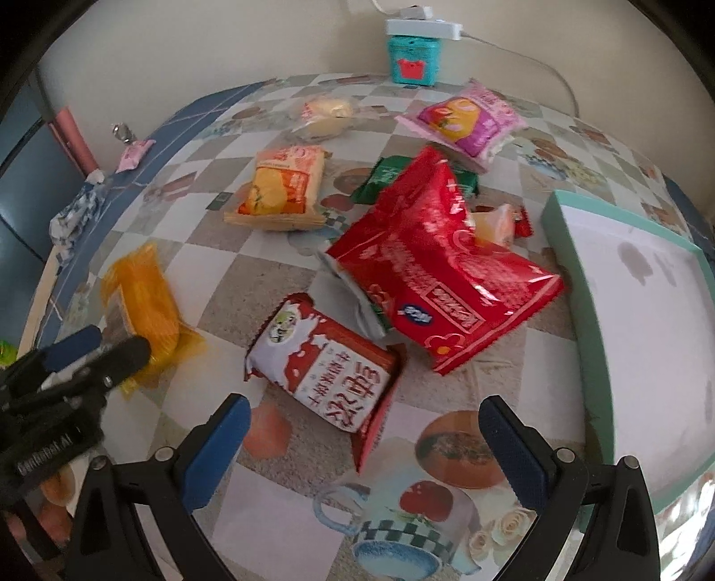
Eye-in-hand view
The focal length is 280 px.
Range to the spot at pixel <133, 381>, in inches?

5.5 in.

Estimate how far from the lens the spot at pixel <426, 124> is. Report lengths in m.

0.142 m.

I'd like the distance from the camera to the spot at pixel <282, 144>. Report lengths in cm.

24.8 cm.

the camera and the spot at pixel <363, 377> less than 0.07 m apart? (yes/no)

No.

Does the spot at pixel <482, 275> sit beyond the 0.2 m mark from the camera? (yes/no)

No.

